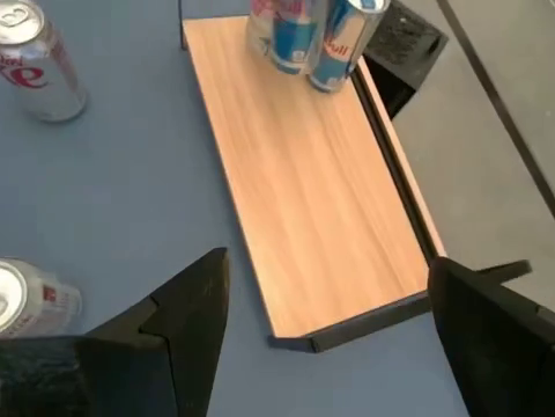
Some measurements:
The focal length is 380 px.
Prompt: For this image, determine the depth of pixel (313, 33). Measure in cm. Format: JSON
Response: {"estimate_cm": 37.9}

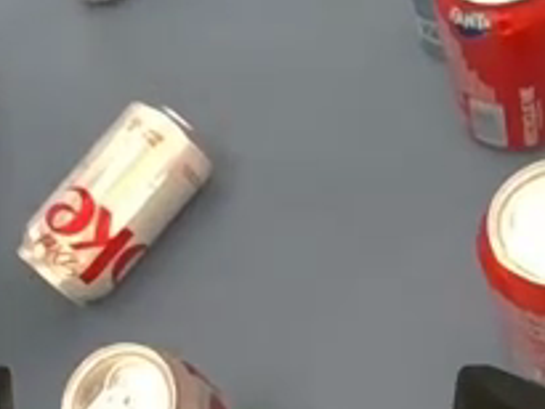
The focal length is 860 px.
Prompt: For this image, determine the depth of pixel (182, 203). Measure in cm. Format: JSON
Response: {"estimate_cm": 51.2}

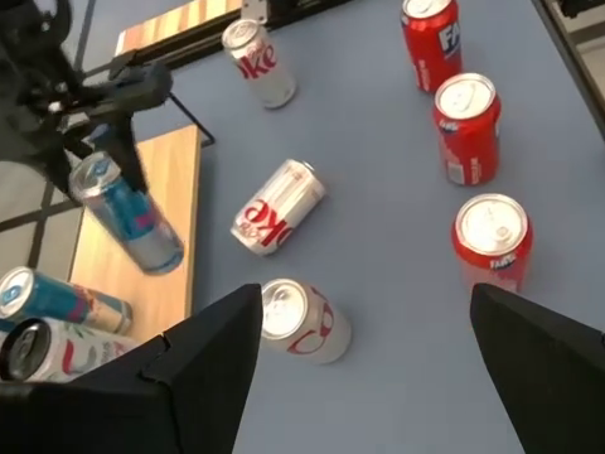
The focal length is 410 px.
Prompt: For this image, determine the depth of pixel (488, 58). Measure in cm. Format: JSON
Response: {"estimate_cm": 52.2}

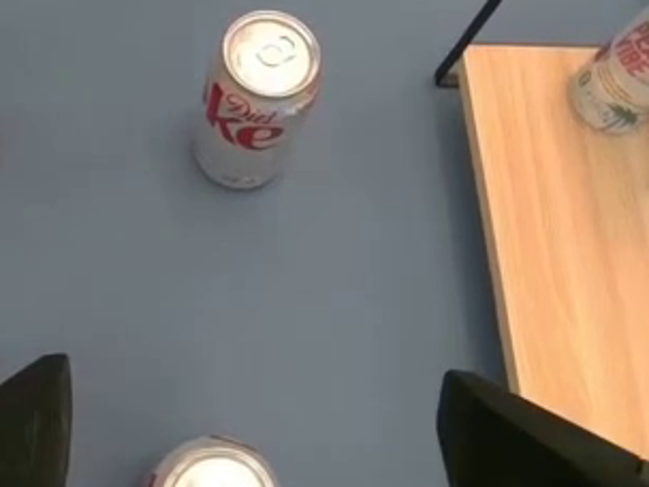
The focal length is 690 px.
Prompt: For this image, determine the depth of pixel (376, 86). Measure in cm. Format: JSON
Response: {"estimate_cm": 55.7}

